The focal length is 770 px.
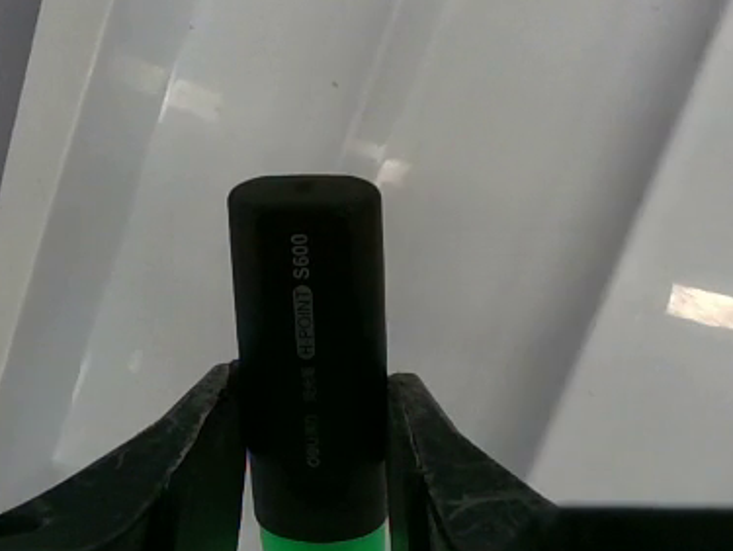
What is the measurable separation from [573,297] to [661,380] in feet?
0.110

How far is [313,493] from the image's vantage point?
0.136 metres

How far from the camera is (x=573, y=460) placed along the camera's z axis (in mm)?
224

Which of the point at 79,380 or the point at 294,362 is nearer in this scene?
the point at 294,362

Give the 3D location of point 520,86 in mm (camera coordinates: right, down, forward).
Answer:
(46, -56, 231)

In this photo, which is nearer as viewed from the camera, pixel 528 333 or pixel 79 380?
pixel 528 333

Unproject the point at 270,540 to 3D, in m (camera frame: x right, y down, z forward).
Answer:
(-0.018, 0.051, 0.145)

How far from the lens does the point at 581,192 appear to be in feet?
0.738

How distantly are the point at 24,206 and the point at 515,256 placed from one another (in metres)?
0.179

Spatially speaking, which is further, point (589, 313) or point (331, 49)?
point (331, 49)

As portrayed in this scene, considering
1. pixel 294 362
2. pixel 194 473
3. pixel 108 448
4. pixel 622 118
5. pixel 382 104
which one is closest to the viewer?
pixel 194 473

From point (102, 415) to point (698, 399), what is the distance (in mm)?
194

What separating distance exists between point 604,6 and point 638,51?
0.016 m

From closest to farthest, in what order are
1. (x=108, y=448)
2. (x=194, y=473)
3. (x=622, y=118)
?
1. (x=194, y=473)
2. (x=622, y=118)
3. (x=108, y=448)

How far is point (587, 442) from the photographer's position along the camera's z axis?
223 mm

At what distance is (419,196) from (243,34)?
8.3 centimetres

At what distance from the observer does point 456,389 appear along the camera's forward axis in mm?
234

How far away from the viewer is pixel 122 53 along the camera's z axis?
0.265 meters

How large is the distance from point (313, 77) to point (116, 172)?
0.244 ft

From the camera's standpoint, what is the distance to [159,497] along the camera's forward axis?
0.274 ft

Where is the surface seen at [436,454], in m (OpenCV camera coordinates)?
(0.009, 0.023, 0.099)

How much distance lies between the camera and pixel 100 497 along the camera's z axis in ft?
0.273

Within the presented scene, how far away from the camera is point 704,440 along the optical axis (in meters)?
0.214
